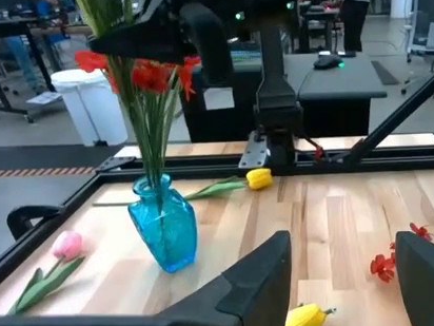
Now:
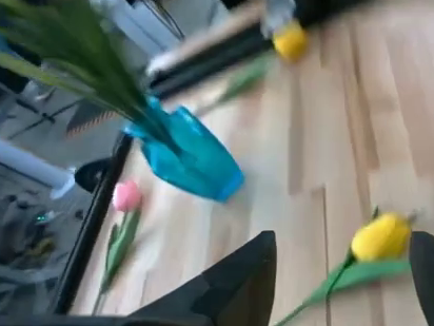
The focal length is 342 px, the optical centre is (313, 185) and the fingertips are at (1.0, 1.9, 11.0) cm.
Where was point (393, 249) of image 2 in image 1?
out of view
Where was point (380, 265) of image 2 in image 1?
out of view
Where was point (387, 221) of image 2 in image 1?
[312, 306]
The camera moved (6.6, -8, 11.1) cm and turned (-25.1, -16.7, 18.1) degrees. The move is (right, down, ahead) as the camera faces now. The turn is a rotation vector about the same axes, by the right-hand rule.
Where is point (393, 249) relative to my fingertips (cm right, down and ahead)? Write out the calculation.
Same point in image 1: out of view, so can't triangulate
Depth ≈ 25.2 cm
Right of the camera = (x - centre x) * depth / focal length = (393 - 313) * 25.2 / 342 = 5.9 cm
Down from the camera = (y - centre y) * depth / focal length = (249 - 185) * 25.2 / 342 = 4.7 cm
Offset = (right, down, depth) - fingertips = (5.9, 4.7, 25.2) - (1.0, 1.9, 11.0) = (4.9, 2.8, 14.2) cm
Is that point where the fingertips would close? no
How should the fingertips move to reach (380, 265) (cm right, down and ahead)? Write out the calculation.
Same point in image 1: out of view, so can't triangulate
Depth ≈ 24.9 cm
Right of the camera = (x - centre x) * depth / focal length = (380 - 313) * 24.9 / 342 = 4.9 cm
Down from the camera = (y - centre y) * depth / focal length = (265 - 185) * 24.9 / 342 = 5.8 cm
Offset = (right, down, depth) - fingertips = (4.9, 5.8, 24.9) - (1.0, 1.9, 11.0) = (3.9, 3.9, 13.9) cm
Is that point where the fingertips would close? no
